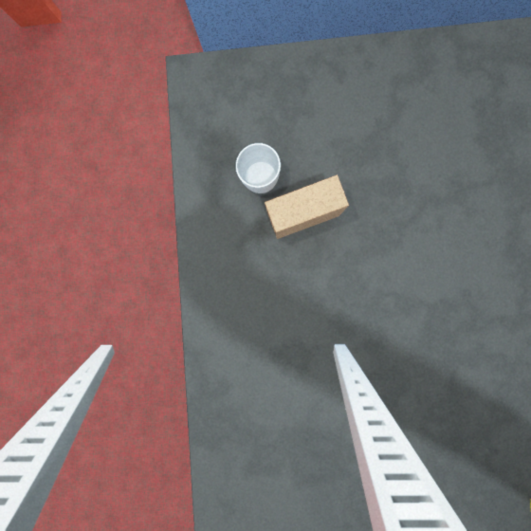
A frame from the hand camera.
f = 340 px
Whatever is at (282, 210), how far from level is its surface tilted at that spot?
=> 0°
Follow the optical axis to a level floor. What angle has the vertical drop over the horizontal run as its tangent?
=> 86°
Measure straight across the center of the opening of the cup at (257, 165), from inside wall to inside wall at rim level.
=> 5 centimetres
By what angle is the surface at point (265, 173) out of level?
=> 0°
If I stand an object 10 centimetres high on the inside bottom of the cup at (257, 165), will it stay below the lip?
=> nope
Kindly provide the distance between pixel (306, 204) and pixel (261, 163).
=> 12 centimetres
